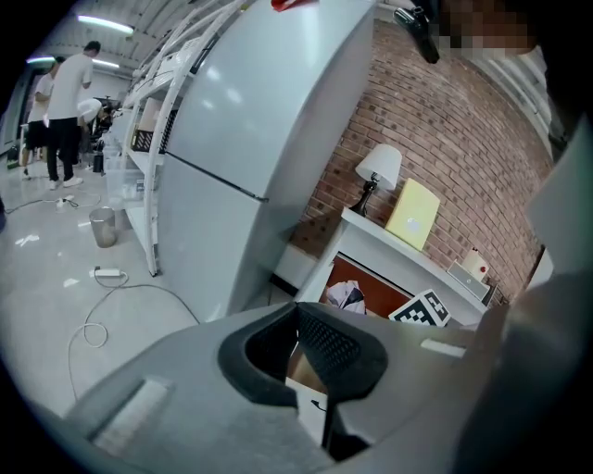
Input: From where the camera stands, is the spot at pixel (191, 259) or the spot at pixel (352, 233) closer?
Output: spot at pixel (352, 233)
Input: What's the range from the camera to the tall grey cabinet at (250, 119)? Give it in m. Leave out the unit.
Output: 0.250
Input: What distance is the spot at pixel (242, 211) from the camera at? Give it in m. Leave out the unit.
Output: 0.312
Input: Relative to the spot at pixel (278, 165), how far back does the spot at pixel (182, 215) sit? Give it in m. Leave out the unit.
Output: 0.119
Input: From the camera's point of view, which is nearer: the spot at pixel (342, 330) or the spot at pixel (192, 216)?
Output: spot at pixel (342, 330)
